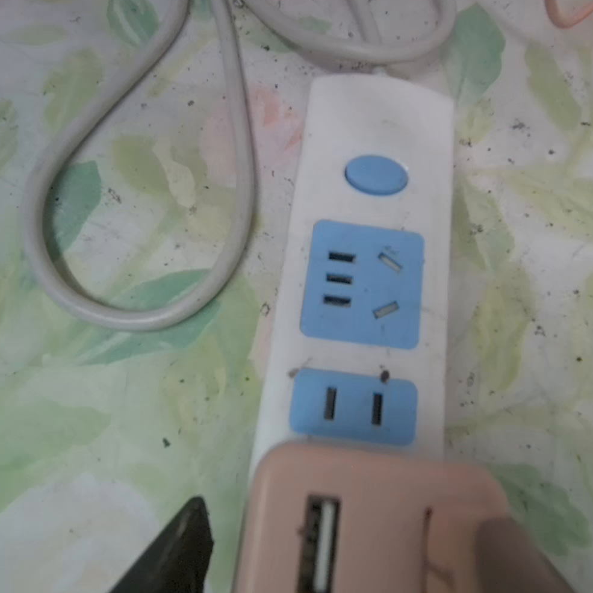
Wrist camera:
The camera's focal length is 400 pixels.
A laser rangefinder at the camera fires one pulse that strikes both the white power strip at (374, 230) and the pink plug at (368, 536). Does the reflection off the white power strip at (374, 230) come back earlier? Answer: No.
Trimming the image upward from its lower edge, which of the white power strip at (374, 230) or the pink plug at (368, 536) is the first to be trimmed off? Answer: The pink plug.
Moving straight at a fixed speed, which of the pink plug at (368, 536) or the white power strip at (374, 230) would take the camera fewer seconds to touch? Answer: The pink plug.
